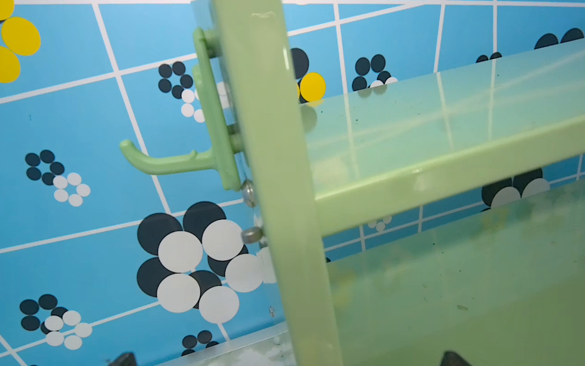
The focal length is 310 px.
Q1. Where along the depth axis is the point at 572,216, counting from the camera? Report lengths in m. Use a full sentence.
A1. The point at 572,216 lies at roughly 0.310 m from the camera.

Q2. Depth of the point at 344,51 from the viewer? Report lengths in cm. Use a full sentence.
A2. From the viewpoint of this photo, the point at 344,51 is 38.5 cm away.

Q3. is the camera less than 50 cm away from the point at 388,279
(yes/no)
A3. Yes

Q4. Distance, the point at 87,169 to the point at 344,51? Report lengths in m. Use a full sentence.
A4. distance from the point at 87,169 to the point at 344,51 is roughly 0.334 m

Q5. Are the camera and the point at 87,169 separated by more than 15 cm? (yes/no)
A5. Yes

